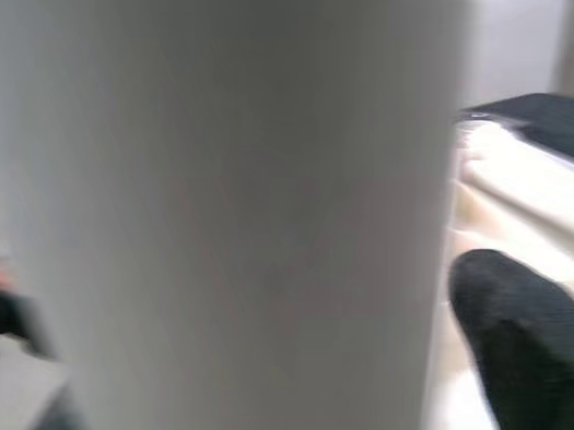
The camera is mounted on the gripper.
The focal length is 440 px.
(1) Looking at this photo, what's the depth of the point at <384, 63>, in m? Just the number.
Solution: 0.038
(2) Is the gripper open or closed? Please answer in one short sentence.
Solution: It cannot be determined with certainty from this photo whether the gripper is open or closed.
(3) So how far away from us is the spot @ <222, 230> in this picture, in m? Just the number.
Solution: 0.047
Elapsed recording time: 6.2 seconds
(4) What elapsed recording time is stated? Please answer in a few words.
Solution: 6.2 seconds
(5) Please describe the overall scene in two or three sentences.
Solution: A large, smooth grey surface fills much of the view and is heavily blurred. On the right, a dark, rounded object appears in front of a bright, cream-coloured area with a black item above it. Some indistinct dark shapes and a small reddish patch are visible at the left edge.
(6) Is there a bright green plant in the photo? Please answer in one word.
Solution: No
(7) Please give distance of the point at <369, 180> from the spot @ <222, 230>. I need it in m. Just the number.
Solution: 0.016
